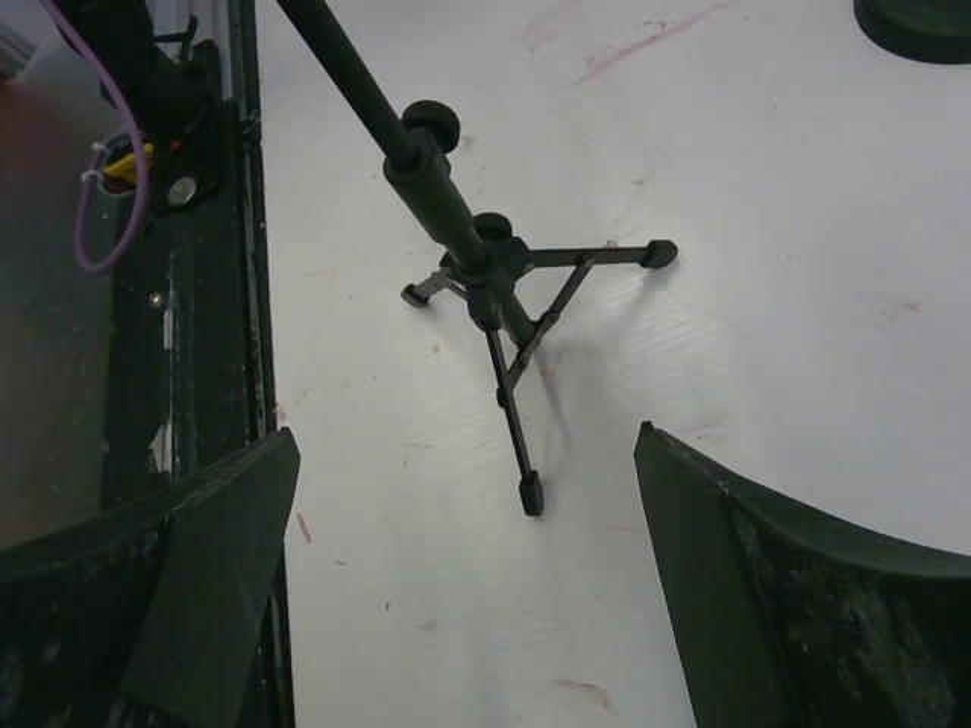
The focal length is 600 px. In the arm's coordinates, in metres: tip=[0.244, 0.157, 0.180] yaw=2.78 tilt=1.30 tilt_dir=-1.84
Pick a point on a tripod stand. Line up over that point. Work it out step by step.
Tripod stand: pixel (483, 264)
Where the gripper would land: (584, 536)
Offset right in the picture ~ -0.018 m
Offset up in the picture ~ 0.098 m
Picture right, in the arm's axes = (cos(yaw), sin(yaw)) = (cos(2.78), sin(2.78)) = (-0.935, 0.354)
Picture up, in the arm's axes = (-sin(yaw), cos(yaw)) = (-0.354, -0.935)
Move = offset right * picture right + offset up * picture up = -0.018 * (-0.935, 0.354) + 0.098 * (-0.354, -0.935) = (-0.018, -0.098) m
Goal = tip + move = (0.244, 0.157) + (-0.018, -0.098) = (0.226, 0.059) m
Length of the move = sqrt((-0.018)**2 + (-0.098)**2) = 0.100 m
Lined up to begin with (within 0.02 m)? 0.100 >= 0.02, so no
